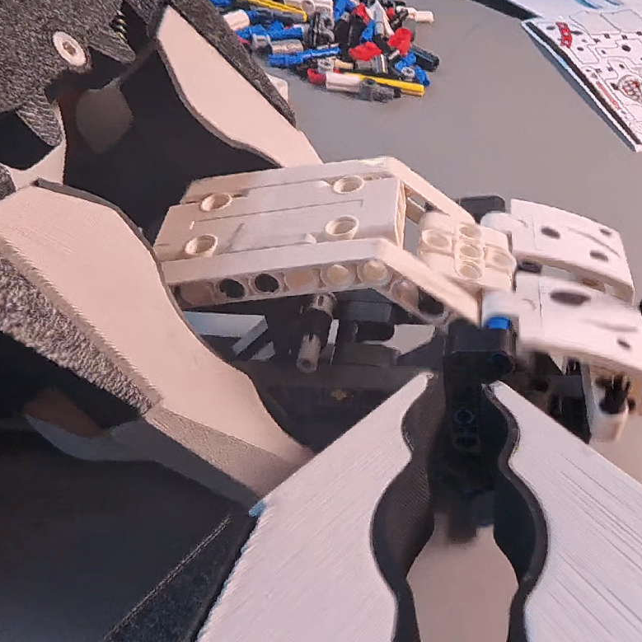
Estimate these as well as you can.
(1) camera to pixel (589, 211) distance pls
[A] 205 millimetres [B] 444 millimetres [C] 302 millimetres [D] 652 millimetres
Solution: [C] 302 millimetres
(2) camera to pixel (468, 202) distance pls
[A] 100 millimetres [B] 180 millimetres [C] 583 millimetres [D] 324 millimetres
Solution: [B] 180 millimetres
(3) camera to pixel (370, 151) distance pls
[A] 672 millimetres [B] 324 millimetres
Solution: [B] 324 millimetres
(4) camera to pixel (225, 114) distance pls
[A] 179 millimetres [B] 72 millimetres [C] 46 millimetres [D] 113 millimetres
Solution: [A] 179 millimetres
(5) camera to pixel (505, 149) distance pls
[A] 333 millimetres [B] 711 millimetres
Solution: [A] 333 millimetres
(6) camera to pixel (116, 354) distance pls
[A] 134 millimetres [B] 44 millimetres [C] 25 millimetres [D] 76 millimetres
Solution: [A] 134 millimetres
